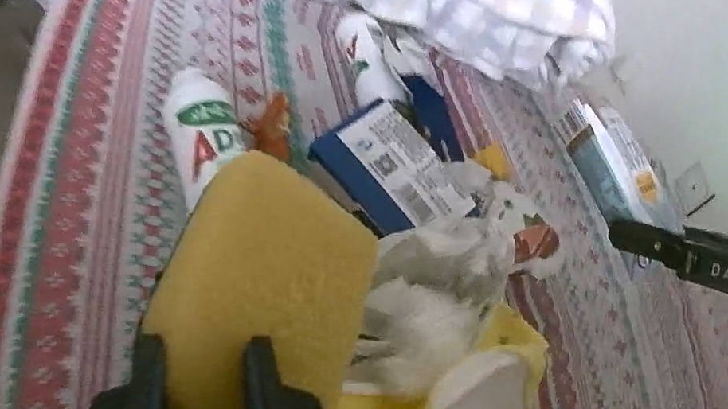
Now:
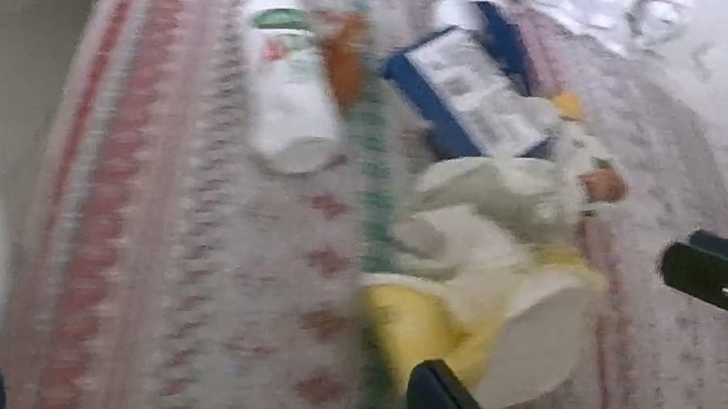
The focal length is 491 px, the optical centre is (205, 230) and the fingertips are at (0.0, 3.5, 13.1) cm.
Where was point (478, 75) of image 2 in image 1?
[407, 150]
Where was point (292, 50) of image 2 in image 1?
[221, 149]
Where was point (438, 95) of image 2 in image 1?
[368, 175]
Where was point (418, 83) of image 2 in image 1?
[347, 164]
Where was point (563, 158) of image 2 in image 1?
[492, 216]
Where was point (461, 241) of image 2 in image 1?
[397, 314]
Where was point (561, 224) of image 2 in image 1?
[494, 275]
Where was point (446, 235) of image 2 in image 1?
[383, 312]
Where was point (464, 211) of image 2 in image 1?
[399, 284]
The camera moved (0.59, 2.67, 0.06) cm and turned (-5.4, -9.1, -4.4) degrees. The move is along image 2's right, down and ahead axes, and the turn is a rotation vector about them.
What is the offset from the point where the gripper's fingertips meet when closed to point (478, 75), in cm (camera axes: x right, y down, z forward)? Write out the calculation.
Match in image 1: (407, 150)
Lens distortion: too large to triangulate
Depth by eye ~ 22.4 cm
Right of the camera ~ 14.6 cm
Down from the camera ~ -8.2 cm
Offset = (right, down, depth) - fingertips = (14.6, -8.2, 22.4) - (0.0, 3.5, 13.1) = (14.6, -11.7, 9.3) cm
Between the fingers? no
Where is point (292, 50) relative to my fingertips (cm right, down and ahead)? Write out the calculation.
Match in image 1: (221, 149)
Lens distortion: too large to triangulate
Depth by eye ~ 20.8 cm
Right of the camera ~ 3.9 cm
Down from the camera ~ -8.1 cm
Offset = (right, down, depth) - fingertips = (3.9, -8.1, 20.8) - (0.0, 3.5, 13.1) = (3.9, -11.6, 7.7) cm
Between the fingers? no
